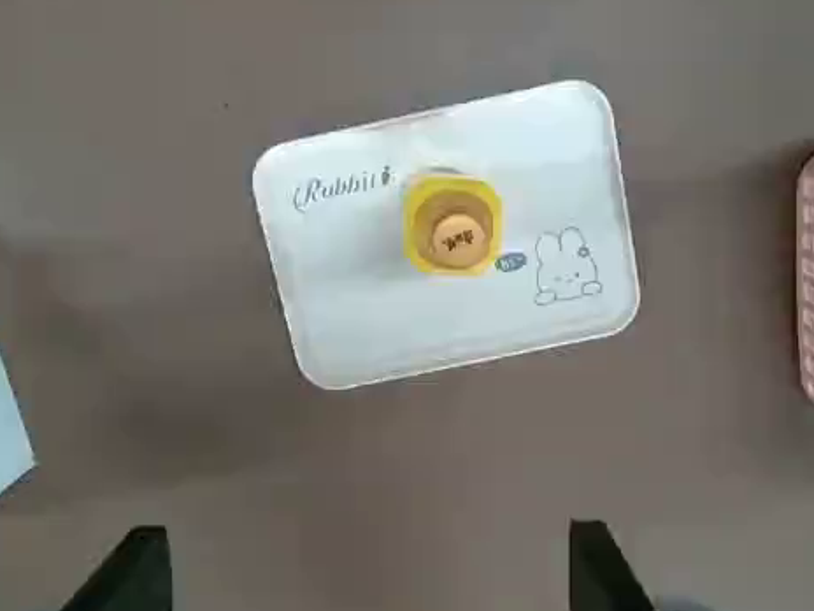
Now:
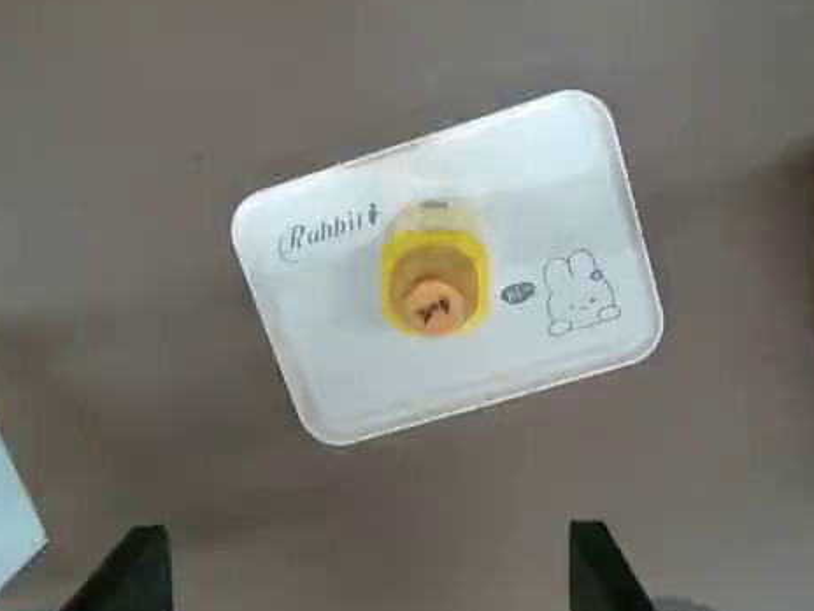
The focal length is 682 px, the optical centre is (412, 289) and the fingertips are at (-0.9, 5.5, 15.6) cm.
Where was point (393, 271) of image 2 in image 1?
[417, 212]
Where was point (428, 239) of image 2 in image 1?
[452, 185]
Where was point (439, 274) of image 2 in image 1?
[465, 211]
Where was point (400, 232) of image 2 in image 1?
[426, 179]
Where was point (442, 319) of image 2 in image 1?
[466, 250]
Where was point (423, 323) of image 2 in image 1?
[448, 252]
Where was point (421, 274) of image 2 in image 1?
[448, 211]
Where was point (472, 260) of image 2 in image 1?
[490, 209]
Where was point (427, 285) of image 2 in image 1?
[454, 218]
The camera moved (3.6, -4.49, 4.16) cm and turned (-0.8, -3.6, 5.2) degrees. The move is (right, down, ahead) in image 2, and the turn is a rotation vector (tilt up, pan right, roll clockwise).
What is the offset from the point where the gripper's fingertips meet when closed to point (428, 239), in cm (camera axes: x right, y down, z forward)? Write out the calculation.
Match in image 1: (452, 185)
Lens distortion: small
Without the rotation = (452, 185) rotated by (0.8, 3.6, -5.2) degrees = (485, 169)
Parallax in y = 169 - 239 = -70 px
Pixels from centre = 169 - 289 = -120 px
Depth = (focal length · move down - pixels from centre · move ahead) / parallax = (682 · (-4.49) - (-120) · 4.16) / (-70) = (-3062.18 - (-499.2)) / (-70) = -2562.98 / (-70) = 36.6 cm
Right of the camera = (x - centre x) · depth / focal length = (428 - 412) · 36.6 / 682 = 0.9 cm
Down from the camera = (y - centre y) · depth / focal length = (239 - 289) · 36.6 / 682 = -2.7 cm
From the fingertips = (right, down, depth) - fingertips = (0.9, -2.7, 36.6) - (-0.9, 5.5, 15.6) = (1.8, -8.2, 21.0) cm
Between the fingers? no
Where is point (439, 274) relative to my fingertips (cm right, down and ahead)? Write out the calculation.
Match in image 1: (465, 211)
Lens distortion: small
Without the rotation = (465, 211) rotated by (0.8, 3.6, -5.2) degrees = (501, 194)
Parallax in y = 194 - 274 = -80 px
Pixels from centre = 194 - 289 = -95 px
Depth = (focal length · move down - pixels from centre · move ahead) / parallax = (682 · (-4.49) - (-95) · 4.16) / (-80) = (-3062.18 - (-395.2)) / (-80) = -2666.98 / (-80) = 33.3 cm
Right of the camera = (x - centre x) · depth / focal length = (439 - 412) · 33.3 / 682 = 1.3 cm
Down from the camera = (y - centre y) · depth / focal length = (274 - 289) · 33.3 / 682 = -0.7 cm
From the fingertips = (right, down, depth) - fingertips = (1.3, -0.7, 33.3) - (-0.9, 5.5, 15.6) = (2.2, -6.2, 17.7) cm
Between the fingers? no
